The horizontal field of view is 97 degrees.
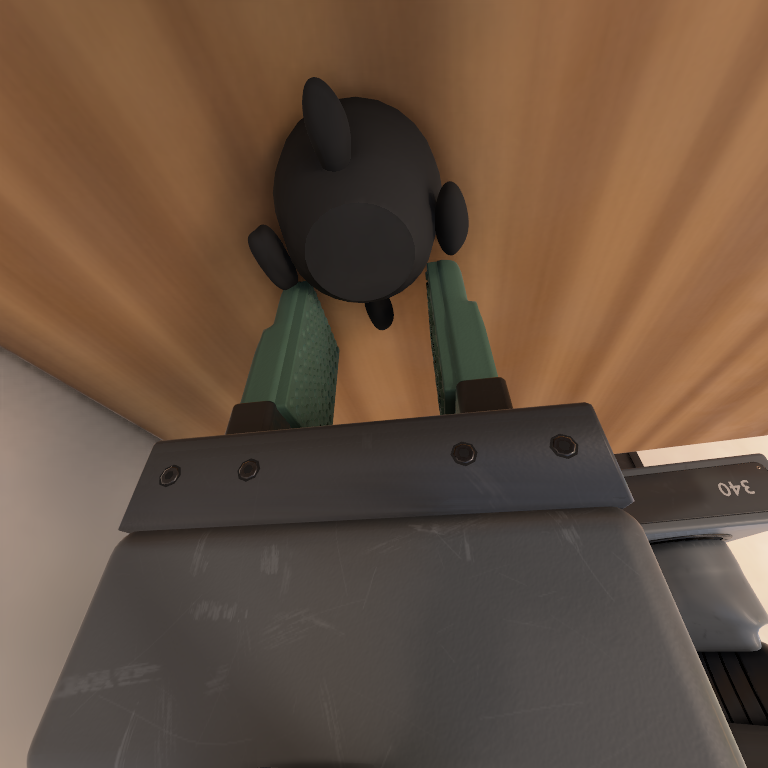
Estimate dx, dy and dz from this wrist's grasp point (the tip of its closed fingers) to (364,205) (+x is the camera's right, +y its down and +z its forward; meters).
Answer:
(-0.002, -0.018, -0.043)

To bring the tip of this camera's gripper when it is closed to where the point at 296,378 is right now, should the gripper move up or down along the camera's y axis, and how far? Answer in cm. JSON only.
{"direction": "down", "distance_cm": 2.6}

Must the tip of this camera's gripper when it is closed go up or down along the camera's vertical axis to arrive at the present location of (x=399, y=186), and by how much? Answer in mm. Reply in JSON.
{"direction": "up", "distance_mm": 24}

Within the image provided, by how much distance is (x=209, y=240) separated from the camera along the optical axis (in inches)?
5.06

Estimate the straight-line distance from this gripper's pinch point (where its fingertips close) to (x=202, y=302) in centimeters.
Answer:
8.4

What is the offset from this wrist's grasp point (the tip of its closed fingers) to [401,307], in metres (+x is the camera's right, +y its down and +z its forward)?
(0.011, -0.009, 0.033)

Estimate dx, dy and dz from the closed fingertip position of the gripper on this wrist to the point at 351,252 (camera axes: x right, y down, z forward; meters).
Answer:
(-0.007, -0.010, -0.032)

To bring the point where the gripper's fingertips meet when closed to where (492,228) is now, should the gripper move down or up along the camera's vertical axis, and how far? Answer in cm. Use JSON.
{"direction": "up", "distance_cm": 3.3}

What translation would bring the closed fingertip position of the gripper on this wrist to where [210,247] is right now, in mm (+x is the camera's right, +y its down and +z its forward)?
(-65, -26, 2)

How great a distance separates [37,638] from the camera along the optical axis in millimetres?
169

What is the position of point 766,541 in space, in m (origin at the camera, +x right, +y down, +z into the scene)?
(2.166, 0.892, 1.895)

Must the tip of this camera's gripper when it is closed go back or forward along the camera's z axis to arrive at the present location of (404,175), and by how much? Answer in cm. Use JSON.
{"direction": "back", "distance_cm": 4.1}

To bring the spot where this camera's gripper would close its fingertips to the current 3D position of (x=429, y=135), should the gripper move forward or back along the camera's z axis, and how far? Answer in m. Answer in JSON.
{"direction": "back", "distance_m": 0.024}

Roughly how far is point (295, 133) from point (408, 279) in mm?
51

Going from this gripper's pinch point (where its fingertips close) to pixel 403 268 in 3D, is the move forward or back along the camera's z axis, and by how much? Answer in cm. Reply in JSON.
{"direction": "back", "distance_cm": 2.7}

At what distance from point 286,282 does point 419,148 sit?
56 millimetres

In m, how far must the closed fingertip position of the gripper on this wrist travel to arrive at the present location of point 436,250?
0.037

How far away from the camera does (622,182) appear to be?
4.69 inches

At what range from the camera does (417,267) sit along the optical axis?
10.4 cm

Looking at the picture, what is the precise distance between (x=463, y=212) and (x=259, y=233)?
59 mm
